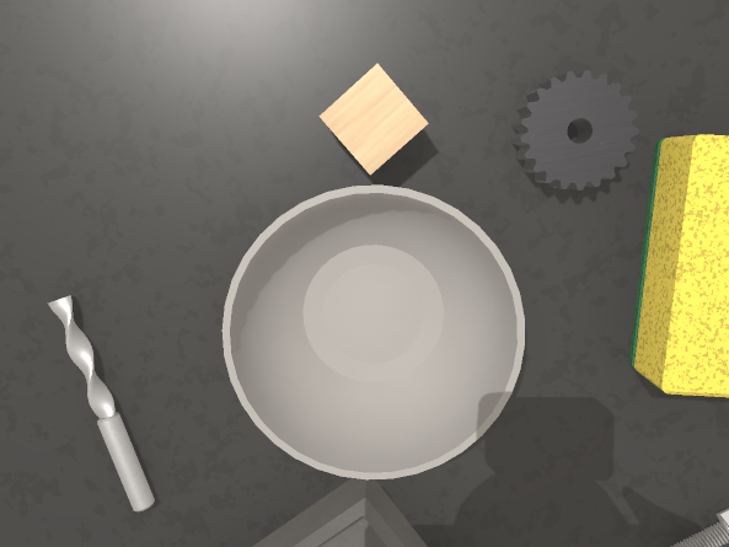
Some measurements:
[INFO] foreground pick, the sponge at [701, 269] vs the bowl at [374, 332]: The sponge
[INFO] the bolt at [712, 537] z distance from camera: 0.317 meters
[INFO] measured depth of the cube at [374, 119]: 0.270 meters
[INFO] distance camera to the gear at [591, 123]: 0.279 meters
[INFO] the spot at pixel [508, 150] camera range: 0.301 meters
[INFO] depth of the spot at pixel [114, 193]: 0.306 meters
